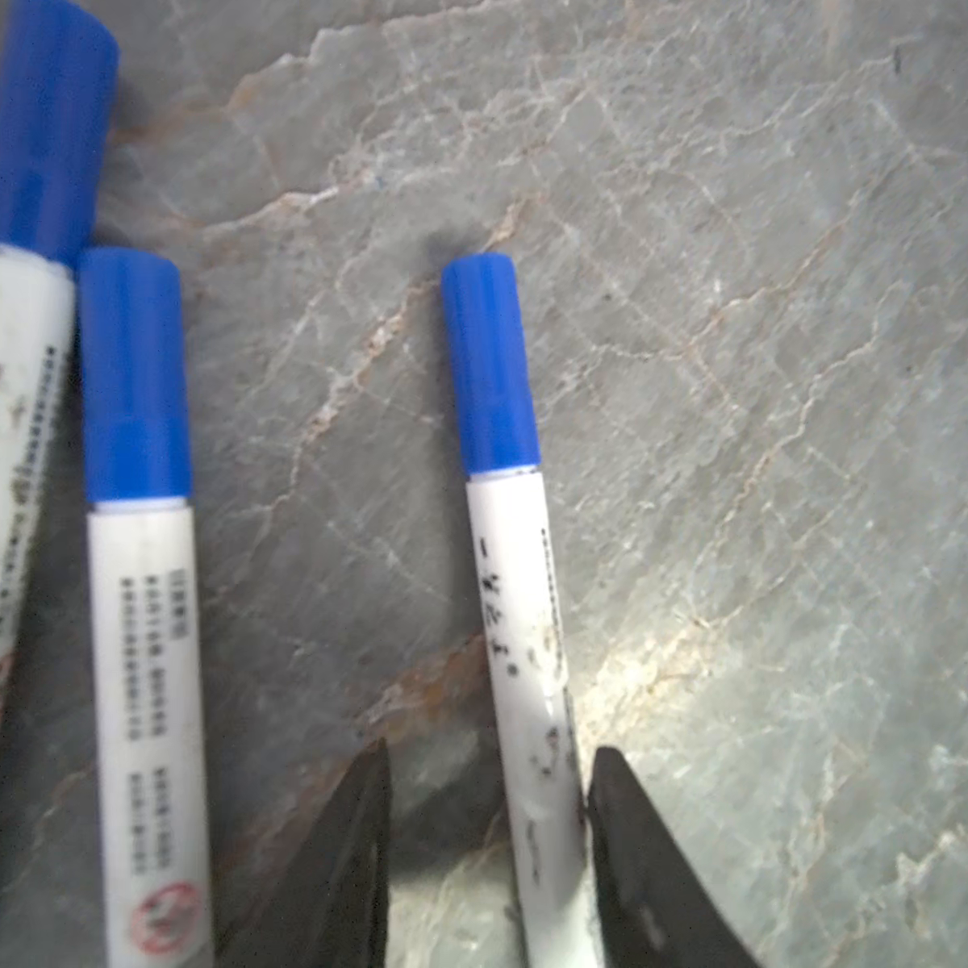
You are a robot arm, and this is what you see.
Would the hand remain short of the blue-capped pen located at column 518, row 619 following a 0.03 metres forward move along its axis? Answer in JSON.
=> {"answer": false}
